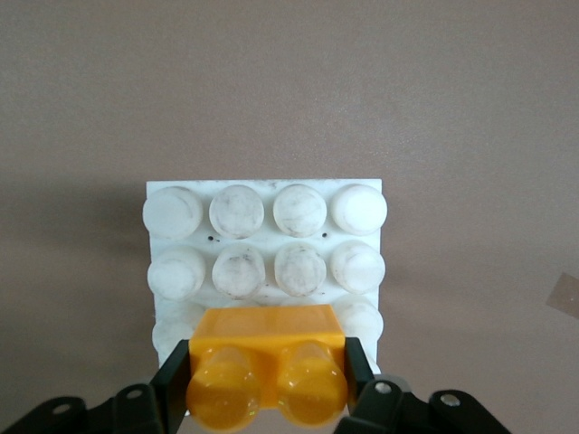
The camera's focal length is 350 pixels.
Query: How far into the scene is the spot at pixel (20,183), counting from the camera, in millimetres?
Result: 183 mm.
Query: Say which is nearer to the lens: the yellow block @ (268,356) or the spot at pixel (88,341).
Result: The yellow block @ (268,356).
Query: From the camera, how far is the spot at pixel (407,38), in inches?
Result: 7.5 in.
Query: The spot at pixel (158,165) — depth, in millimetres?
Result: 188 mm.
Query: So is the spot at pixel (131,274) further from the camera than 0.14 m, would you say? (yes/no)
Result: Yes.
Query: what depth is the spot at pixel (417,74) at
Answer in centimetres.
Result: 19.5 cm.
